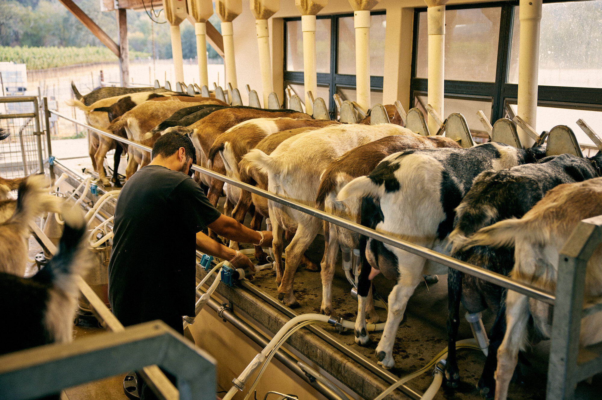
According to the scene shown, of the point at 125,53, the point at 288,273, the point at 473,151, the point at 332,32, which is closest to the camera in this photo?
the point at 473,151

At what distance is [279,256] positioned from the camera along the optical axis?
3104 millimetres

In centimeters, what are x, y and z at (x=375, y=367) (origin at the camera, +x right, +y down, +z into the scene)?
(34, 77, 214)

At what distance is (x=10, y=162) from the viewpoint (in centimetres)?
588

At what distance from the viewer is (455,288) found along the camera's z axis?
2.08 m

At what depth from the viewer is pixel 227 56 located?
630 centimetres

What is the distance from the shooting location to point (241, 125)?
139 inches

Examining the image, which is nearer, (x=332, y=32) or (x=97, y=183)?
(x=97, y=183)

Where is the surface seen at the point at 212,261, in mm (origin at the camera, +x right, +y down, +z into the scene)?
(-623, 432, 3285)

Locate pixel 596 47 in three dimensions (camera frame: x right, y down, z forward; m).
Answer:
(2.88, -1.48, 4.54)

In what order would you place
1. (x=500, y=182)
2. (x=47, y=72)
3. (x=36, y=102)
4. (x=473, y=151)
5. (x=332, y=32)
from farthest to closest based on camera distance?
(x=47, y=72), (x=332, y=32), (x=36, y=102), (x=473, y=151), (x=500, y=182)

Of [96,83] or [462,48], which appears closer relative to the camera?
[462,48]

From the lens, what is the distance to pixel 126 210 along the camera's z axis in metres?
2.33

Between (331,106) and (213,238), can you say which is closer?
(213,238)

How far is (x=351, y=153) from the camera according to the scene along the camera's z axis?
254cm

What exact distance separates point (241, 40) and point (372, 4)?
5275 mm

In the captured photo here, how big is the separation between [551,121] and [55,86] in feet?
46.5

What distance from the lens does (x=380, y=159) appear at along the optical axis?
245 centimetres

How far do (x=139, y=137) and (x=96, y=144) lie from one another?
1641 millimetres

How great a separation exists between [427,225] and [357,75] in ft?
8.65

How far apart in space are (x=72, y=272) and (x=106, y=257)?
326cm

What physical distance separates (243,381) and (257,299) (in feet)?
2.24

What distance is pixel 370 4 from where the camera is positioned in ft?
13.8
